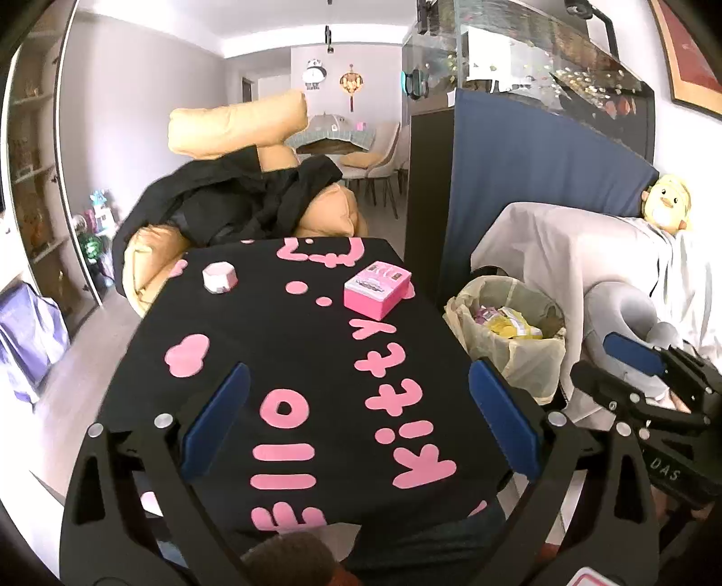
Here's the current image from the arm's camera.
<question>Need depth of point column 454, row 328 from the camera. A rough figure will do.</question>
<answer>About 0.46 m</answer>
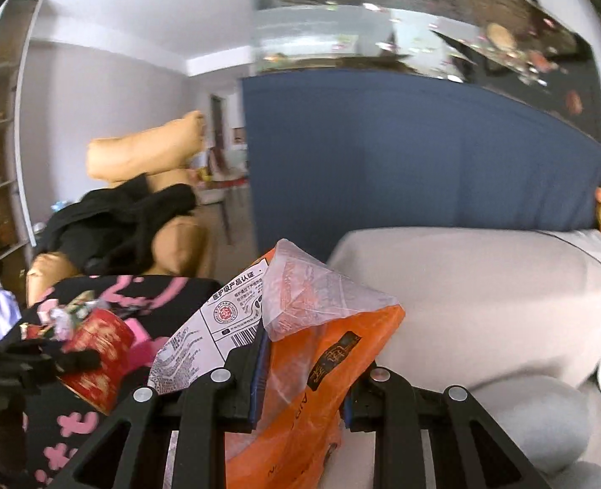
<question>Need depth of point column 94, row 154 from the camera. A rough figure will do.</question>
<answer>About 0.93 m</answer>
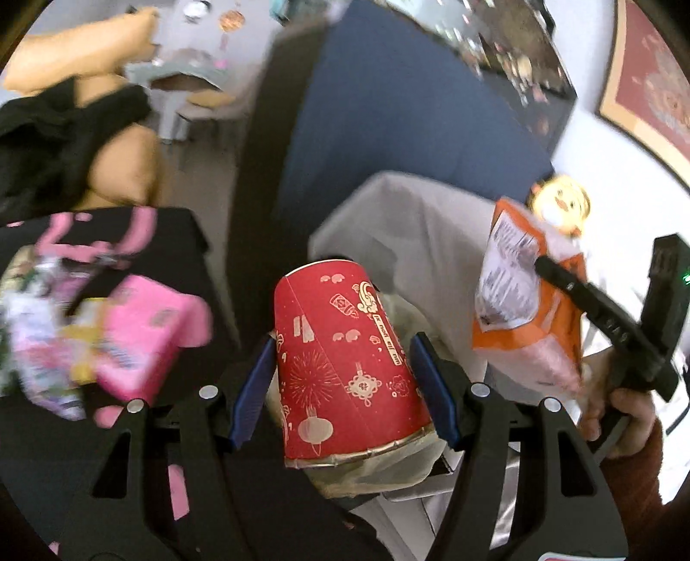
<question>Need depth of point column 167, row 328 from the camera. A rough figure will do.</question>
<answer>About 0.19 m</answer>
